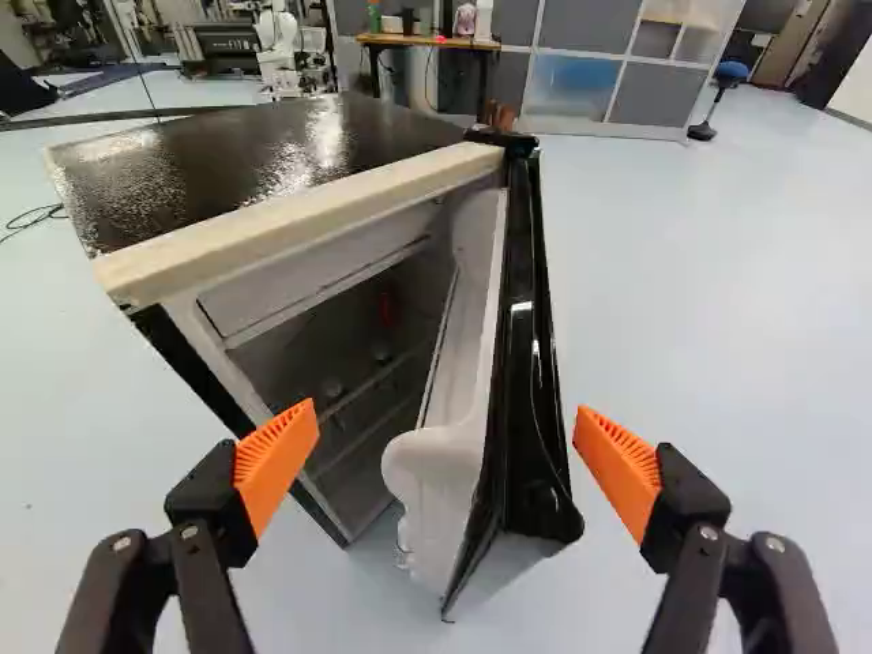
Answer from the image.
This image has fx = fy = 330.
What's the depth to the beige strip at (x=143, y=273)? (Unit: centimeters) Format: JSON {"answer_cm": 21.6}
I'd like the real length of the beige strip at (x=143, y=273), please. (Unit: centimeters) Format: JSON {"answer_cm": 42.4}
